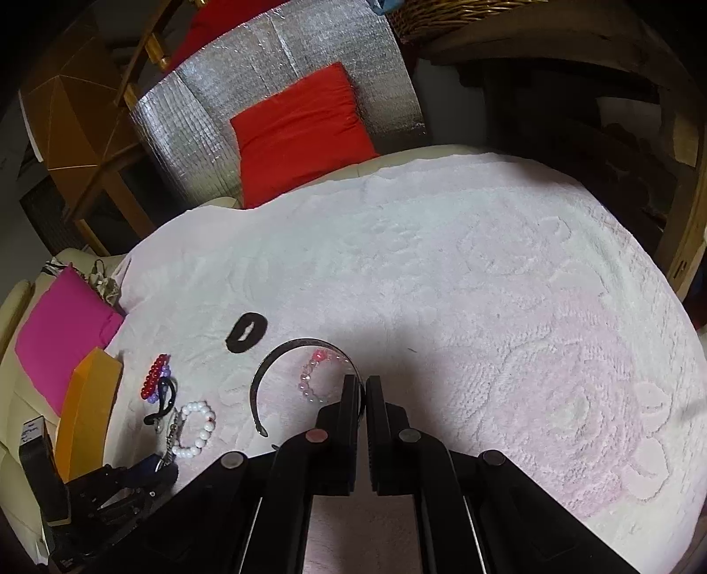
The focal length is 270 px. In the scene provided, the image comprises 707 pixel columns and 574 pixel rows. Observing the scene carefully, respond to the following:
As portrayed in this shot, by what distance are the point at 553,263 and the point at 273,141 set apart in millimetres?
760

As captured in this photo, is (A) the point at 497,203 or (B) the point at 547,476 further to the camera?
(A) the point at 497,203

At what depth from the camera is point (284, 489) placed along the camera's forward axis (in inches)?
2.24

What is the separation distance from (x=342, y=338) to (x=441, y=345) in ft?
0.265

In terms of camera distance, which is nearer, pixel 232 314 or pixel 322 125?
pixel 232 314

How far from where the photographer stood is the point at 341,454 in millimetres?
74

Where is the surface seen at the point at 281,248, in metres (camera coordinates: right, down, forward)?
(-0.104, -0.086, 0.357)

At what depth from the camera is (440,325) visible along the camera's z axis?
200 millimetres

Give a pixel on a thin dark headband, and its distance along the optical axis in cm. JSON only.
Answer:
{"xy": [301, 343], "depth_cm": 21.2}

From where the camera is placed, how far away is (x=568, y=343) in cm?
14.8

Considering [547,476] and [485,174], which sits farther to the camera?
[485,174]

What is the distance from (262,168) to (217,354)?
0.621m

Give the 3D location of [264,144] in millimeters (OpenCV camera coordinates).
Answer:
(-274, -491, 658)

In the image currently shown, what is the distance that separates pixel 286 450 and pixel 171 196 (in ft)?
4.076

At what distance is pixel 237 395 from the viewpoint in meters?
0.216

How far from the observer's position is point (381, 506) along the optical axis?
130 mm

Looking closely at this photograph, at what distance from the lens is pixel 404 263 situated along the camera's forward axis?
25.4cm

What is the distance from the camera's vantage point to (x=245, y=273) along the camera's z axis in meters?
0.352
